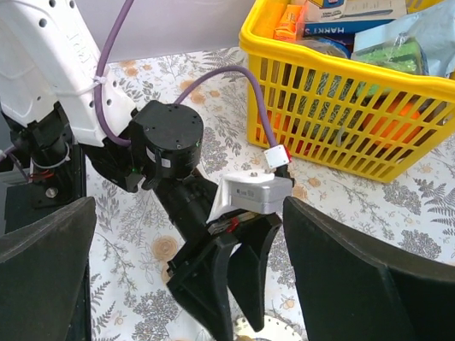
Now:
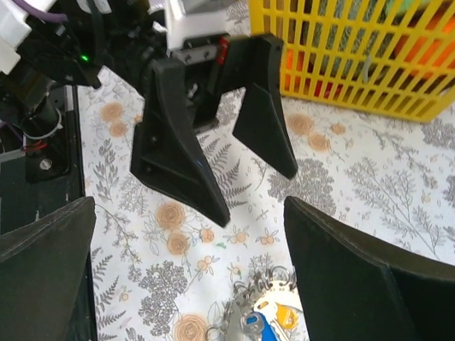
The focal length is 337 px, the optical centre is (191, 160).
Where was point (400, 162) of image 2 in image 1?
[365, 215]
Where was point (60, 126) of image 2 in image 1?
[67, 158]
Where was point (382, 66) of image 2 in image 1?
[352, 134]
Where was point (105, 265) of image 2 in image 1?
[103, 290]
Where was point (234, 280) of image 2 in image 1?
hidden
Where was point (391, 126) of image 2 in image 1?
[358, 184]
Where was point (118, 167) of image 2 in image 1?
[119, 201]
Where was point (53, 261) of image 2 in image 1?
on the gripper
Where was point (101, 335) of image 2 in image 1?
out of view
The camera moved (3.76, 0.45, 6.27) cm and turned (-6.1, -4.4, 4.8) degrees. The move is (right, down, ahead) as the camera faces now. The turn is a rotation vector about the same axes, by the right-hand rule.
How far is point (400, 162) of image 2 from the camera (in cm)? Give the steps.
Same point in image 1: (365, 215)
Lens distortion: small
Without the rotation = (365, 215) rotated by (6.1, 4.4, -4.8) degrees = (400, 164)
Disparity in y = 164 - 162 = 2 px, too small to triangulate
Depth by eye ≈ 45.9 cm
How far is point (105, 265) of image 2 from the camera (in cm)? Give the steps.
Same point in image 1: (103, 290)
Lens distortion: small
Without the rotation = (103, 290) rotated by (6.1, 4.4, -4.8) degrees = (142, 254)
Disparity in x = 142 - 105 = 37 px
Pixels from centre = 142 - 191 = -49 px
Depth = (focal length · move right - pixels from centre · move ahead) / disparity = (337 · 3.76 - (-49) · 6.27) / 37 = (1267.12 - (-307.23)) / 37 = 1574.35 / 37 = 42.5 cm
